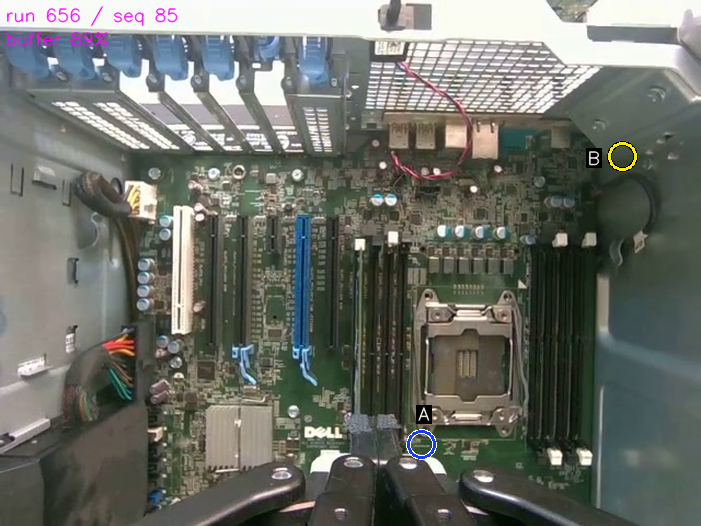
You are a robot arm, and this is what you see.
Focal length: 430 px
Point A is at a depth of 31 centimeters.
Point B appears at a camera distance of 27 centimeters.
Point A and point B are 23 centimeters apart.
